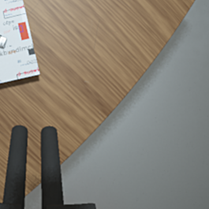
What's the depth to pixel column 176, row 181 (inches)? approximately 63.6 in
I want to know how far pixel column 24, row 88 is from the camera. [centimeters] approximately 37.8 cm
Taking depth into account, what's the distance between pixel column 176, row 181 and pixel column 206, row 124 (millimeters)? approximately 467 mm
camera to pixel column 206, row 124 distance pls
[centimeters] approximately 162.2 cm
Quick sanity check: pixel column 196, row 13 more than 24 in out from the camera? yes
